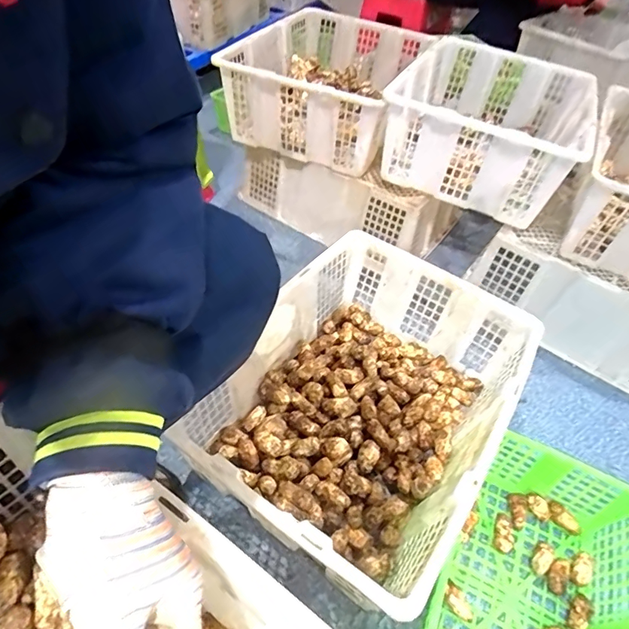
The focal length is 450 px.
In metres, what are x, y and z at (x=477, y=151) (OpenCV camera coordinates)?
(0.267, -0.267, 0.736)

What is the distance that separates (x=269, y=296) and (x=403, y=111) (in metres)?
0.544

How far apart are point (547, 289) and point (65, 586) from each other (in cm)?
81.2

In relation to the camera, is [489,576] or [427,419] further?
[427,419]

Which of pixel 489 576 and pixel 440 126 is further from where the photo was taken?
pixel 440 126

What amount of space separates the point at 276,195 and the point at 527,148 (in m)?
0.520

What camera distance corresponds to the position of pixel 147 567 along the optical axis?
0.705ft

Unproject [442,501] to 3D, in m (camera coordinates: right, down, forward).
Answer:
(0.148, 0.215, 0.518)

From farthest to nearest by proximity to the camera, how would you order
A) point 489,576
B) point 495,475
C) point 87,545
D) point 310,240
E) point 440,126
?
point 310,240 → point 440,126 → point 495,475 → point 489,576 → point 87,545

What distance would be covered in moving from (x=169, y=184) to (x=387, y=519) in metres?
0.501

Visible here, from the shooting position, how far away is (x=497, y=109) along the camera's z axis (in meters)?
1.026

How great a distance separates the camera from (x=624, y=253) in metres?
0.739

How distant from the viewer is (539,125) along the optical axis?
0.995m

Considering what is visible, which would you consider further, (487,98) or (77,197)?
(487,98)

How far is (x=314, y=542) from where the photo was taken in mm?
437

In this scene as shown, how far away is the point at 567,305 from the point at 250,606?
0.735 metres

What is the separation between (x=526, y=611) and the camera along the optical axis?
550 mm

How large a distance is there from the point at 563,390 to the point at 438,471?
31.4 centimetres

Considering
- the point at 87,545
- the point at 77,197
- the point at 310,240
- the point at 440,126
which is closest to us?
the point at 87,545

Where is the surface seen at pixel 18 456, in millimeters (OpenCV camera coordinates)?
(-234, 112, 355)

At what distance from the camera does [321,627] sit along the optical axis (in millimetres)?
265

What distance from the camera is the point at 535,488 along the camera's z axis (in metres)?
0.642

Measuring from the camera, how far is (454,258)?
1.019 meters
